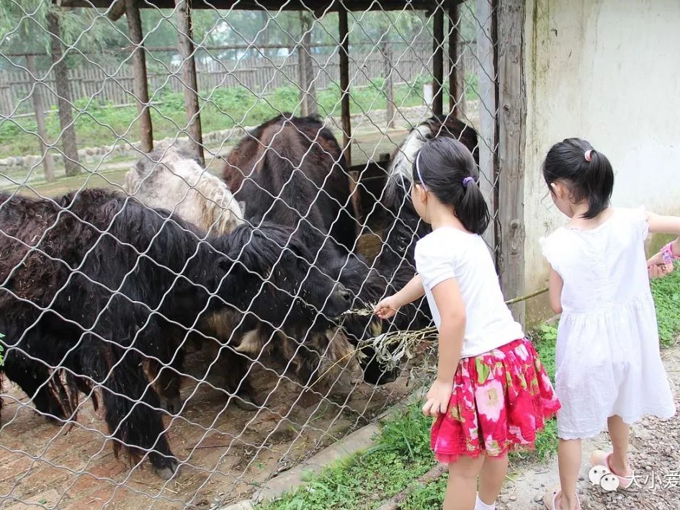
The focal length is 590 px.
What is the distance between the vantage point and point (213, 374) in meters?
4.33

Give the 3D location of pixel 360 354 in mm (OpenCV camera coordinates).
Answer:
(116, 560, 3339)

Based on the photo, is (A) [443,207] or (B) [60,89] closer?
(A) [443,207]

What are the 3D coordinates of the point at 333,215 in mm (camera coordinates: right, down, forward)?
(-53, -345, 5106)

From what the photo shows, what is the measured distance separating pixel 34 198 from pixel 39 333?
788 mm

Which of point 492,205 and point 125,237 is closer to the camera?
point 125,237

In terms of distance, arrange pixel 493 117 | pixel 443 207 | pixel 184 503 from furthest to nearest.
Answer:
pixel 493 117 → pixel 184 503 → pixel 443 207

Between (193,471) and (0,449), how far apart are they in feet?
4.02

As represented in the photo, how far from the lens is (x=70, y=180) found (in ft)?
37.5

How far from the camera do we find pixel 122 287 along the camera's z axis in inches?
116

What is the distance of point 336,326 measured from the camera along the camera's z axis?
10.7 ft

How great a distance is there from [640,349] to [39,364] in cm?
323

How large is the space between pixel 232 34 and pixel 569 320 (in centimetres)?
2742

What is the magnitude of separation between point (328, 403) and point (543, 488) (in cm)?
141

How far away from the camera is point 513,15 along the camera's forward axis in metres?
3.17

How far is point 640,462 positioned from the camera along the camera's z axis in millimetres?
2750

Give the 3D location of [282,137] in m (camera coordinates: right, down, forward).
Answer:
(-0.47, -0.95, 4.81)

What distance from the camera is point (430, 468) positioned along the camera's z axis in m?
2.73

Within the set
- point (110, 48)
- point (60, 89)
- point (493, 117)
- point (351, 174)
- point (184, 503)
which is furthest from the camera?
point (110, 48)

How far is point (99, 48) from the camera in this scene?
16.6m

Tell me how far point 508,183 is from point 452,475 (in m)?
1.84

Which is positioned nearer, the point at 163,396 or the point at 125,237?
the point at 125,237

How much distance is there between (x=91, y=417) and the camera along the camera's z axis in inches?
150
